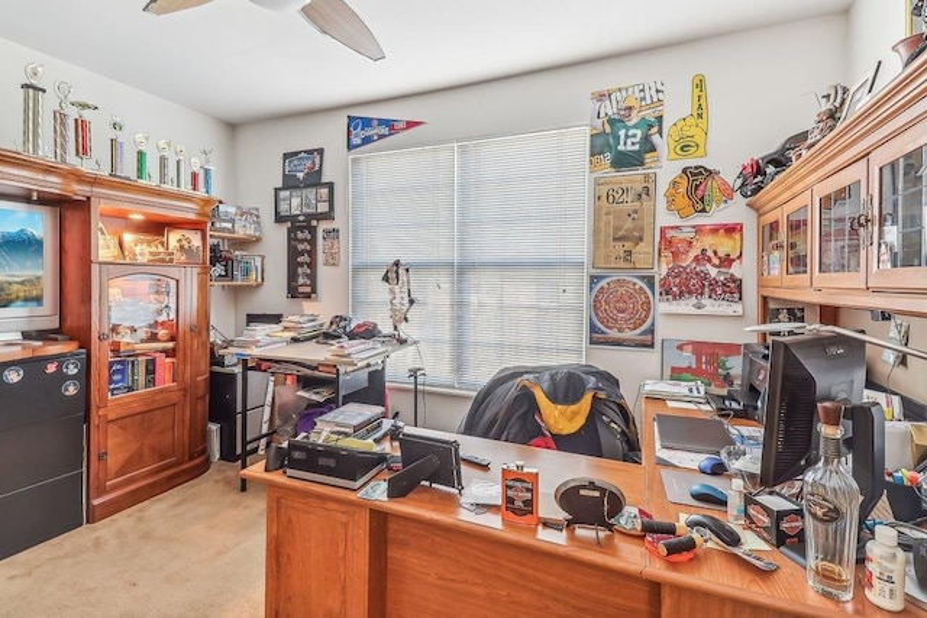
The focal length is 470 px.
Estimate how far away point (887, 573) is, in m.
0.862
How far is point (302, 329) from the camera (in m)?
3.461
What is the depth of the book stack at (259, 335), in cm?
309.6
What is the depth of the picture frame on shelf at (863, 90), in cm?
169.1
